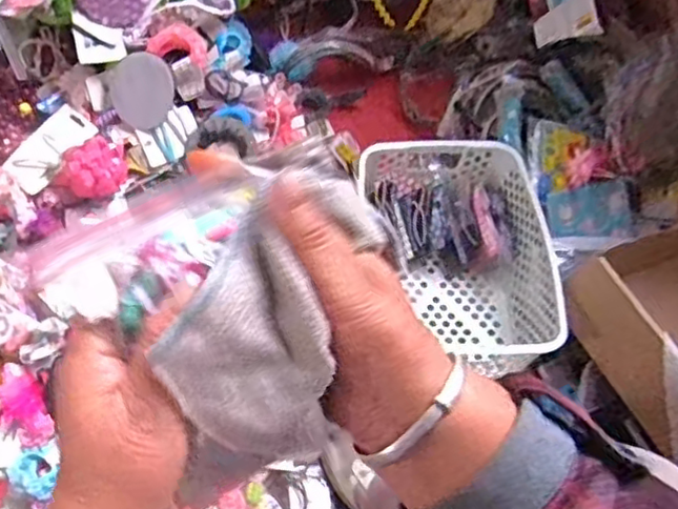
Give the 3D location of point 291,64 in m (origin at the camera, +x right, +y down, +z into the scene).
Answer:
(-0.083, -0.282, 1.074)

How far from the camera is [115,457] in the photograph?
24.6 centimetres

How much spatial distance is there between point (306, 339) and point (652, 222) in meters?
0.801

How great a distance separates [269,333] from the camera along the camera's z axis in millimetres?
273

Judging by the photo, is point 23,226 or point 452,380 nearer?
point 452,380

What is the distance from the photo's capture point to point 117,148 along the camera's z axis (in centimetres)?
85.7

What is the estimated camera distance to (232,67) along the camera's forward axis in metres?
0.976

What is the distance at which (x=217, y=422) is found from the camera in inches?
10.55

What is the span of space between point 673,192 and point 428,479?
2.601 feet

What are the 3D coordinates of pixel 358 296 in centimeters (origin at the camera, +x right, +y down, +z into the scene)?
(0.6, 1.8, 28.4)

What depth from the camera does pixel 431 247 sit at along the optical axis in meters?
0.882

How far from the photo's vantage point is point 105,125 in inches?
35.43

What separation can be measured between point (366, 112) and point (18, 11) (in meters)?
0.546

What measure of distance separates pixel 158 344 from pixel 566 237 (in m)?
0.740

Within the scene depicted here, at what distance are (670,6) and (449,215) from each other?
1.641ft

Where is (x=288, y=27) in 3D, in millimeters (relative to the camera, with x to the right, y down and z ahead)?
(-95, -362, 1161)

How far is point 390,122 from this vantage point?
1144mm

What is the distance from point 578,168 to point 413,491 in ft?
2.253

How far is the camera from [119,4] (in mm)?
881
